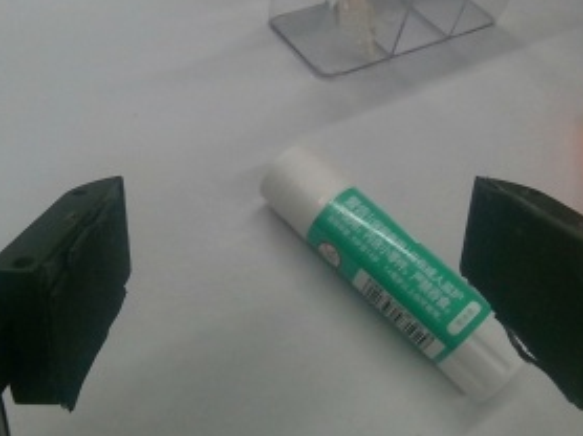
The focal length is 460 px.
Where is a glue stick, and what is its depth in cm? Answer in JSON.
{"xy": [437, 309], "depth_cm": 13.3}
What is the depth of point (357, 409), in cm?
13.7
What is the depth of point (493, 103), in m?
0.22
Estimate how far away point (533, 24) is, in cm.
26.9
